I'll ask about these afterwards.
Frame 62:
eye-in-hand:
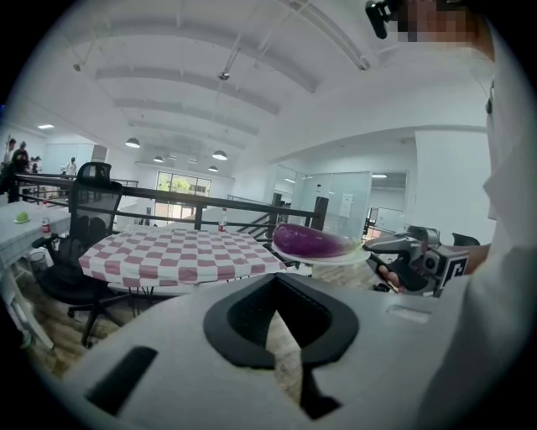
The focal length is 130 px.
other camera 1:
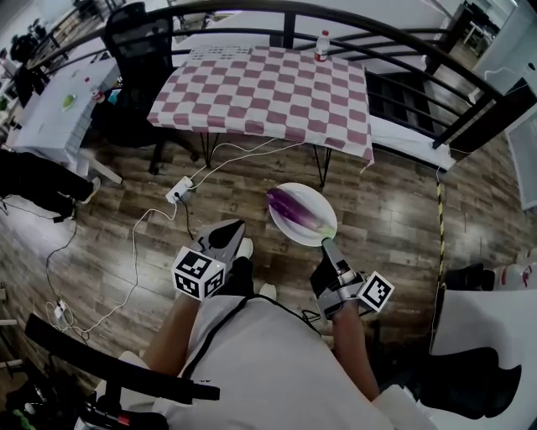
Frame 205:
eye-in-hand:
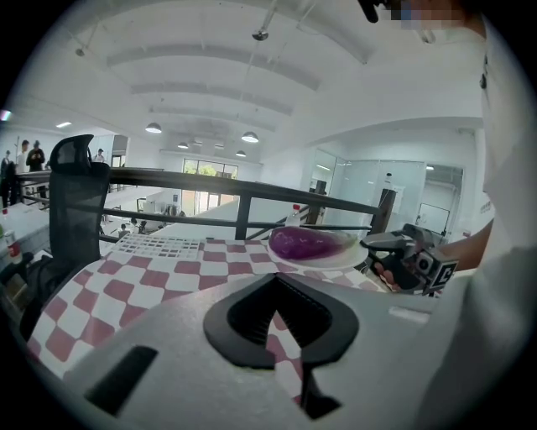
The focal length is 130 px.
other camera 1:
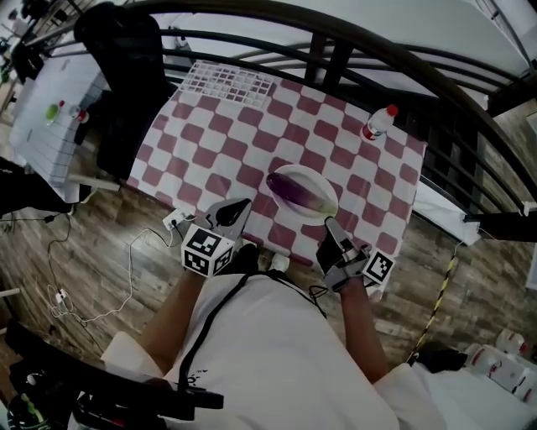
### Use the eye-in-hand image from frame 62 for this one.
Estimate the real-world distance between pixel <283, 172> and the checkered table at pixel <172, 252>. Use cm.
461 centimetres

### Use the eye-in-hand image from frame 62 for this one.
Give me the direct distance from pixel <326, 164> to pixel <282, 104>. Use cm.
239 centimetres

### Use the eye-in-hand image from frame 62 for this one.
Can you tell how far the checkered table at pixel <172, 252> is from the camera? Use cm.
58 centimetres

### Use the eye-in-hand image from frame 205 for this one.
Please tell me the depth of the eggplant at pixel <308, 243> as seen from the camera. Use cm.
15 centimetres

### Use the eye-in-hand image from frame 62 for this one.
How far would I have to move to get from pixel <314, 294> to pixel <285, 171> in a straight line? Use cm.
502 centimetres

